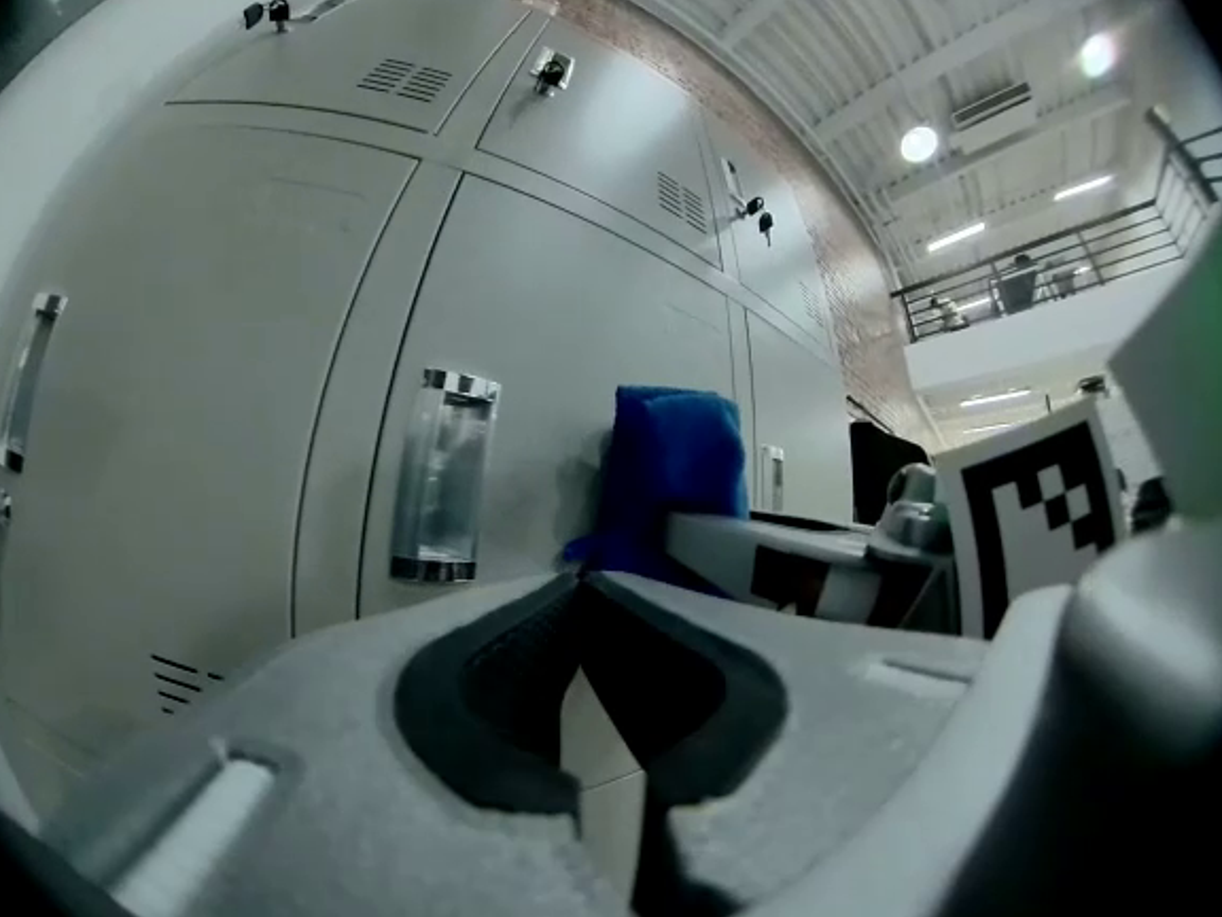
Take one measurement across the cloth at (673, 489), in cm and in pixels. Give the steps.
True size ≈ 7.9 cm
Opposite edges: (602, 465), (747, 514)
Size in the image = sqrt((747 - 602)^2 + (514 - 465)^2) = 153 px
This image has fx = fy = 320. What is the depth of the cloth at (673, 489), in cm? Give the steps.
Distance = focal length * true size / size in the image = 320 * 7.9 / 153 = 16.5 cm
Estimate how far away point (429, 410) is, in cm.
15.2
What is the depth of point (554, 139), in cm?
22.6
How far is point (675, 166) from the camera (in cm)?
30.7
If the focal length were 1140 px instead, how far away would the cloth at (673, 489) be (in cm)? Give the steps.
Distance = focal length * true size / size in the image = 1140 * 7.9 / 153 = 58.9 cm
